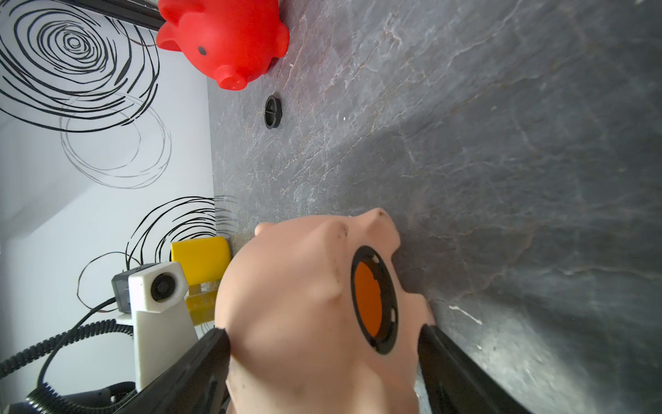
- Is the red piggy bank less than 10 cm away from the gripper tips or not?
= No.
